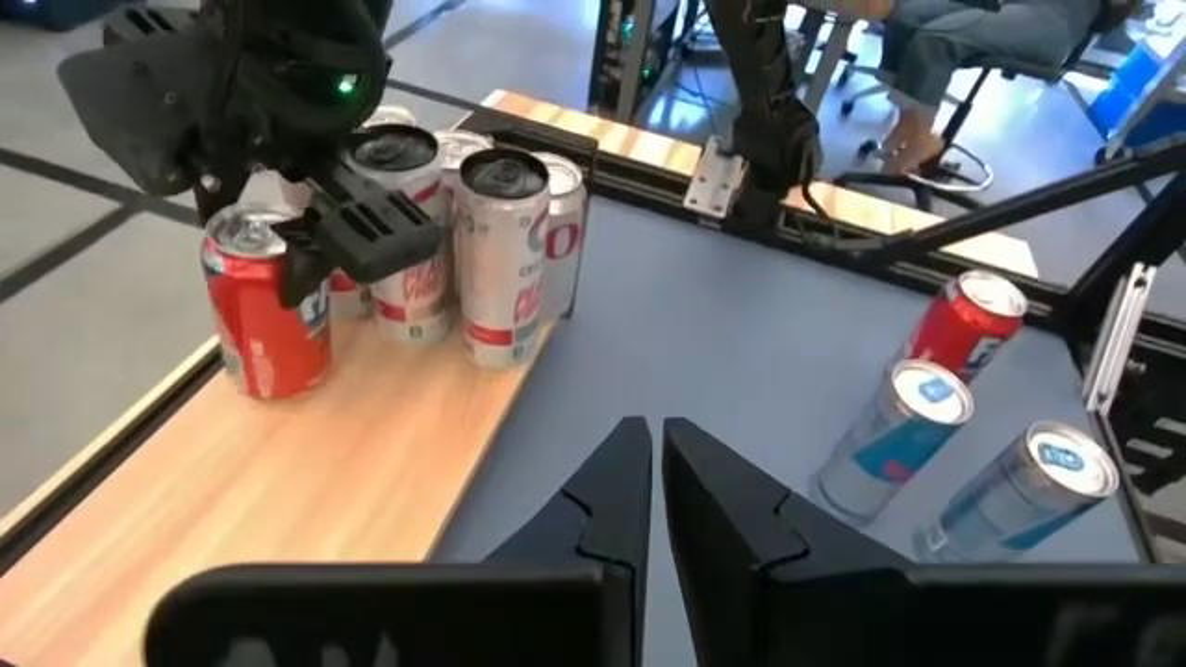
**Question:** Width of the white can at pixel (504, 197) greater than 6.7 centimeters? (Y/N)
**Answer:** N

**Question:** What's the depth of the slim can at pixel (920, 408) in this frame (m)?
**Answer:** 0.373 meters

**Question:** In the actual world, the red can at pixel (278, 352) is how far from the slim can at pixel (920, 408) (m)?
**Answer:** 0.409 meters

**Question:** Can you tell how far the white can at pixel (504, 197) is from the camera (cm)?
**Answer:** 36.3 centimeters

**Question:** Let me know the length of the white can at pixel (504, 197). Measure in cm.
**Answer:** 15.8 centimeters

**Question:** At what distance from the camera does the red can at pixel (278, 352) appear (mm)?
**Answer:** 386 millimeters

